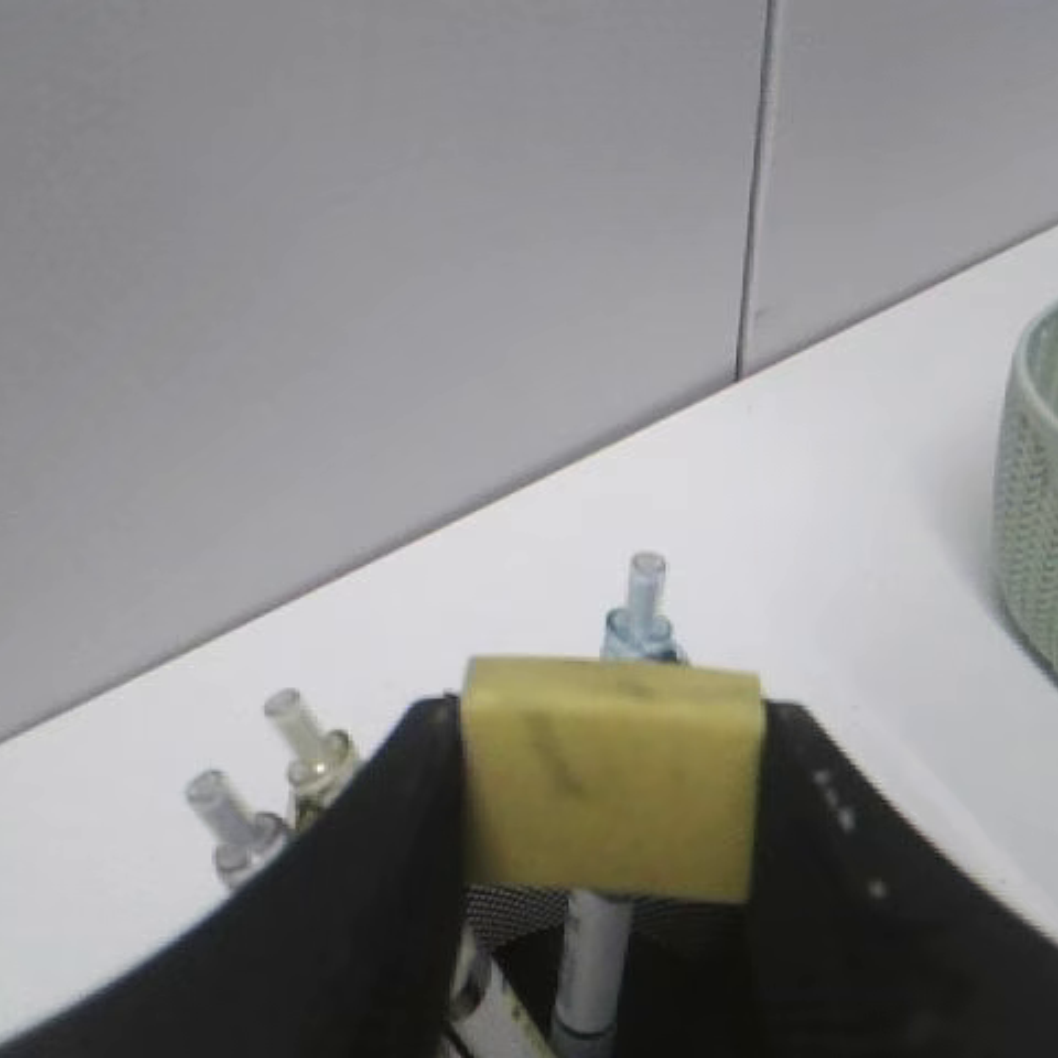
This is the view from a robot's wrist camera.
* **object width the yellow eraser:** 29 mm.
